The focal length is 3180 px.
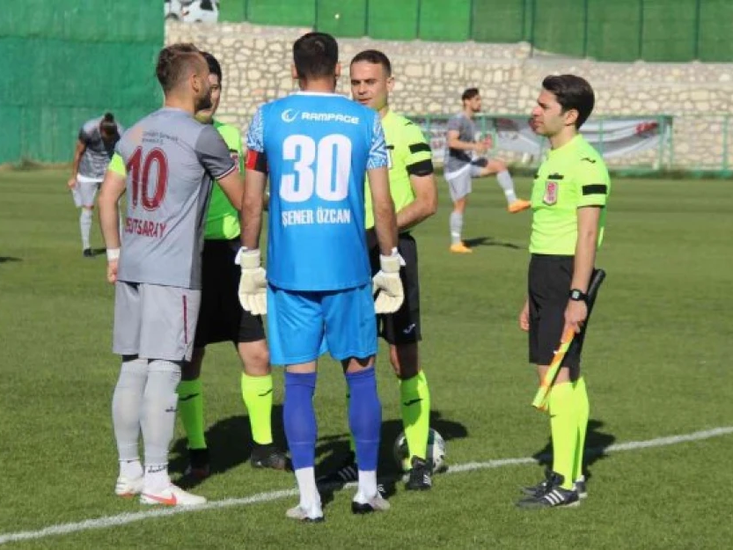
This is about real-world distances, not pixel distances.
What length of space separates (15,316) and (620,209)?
35635 millimetres

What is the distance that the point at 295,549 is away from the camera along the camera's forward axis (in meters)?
13.6

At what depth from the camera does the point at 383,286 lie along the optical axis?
1468 cm

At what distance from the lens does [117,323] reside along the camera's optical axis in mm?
15519

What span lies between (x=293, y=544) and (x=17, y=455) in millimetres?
3963

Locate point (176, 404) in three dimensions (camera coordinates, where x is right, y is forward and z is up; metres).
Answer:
(-0.91, 15.34, -0.62)

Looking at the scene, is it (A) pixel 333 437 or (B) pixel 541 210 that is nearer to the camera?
(B) pixel 541 210

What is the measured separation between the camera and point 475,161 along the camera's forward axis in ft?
157

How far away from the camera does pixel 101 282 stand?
3589 cm

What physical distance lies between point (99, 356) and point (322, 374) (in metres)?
2.24

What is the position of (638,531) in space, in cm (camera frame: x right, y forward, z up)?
(123, 1437, -116)

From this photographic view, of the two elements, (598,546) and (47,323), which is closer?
(598,546)

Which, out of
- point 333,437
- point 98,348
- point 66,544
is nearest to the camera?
point 66,544

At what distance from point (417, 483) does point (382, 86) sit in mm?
2046

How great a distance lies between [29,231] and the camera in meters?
50.0

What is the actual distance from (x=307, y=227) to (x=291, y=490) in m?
2.17

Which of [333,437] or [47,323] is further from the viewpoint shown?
[47,323]

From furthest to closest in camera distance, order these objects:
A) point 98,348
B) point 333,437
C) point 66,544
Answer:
point 98,348 → point 333,437 → point 66,544

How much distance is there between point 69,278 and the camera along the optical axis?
1443 inches

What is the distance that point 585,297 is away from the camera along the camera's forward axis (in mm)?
15244

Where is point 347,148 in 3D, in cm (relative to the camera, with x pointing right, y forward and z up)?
(-9, 1414, 56)

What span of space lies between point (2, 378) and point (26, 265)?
1686 centimetres

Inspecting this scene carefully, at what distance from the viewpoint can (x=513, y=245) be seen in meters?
46.8
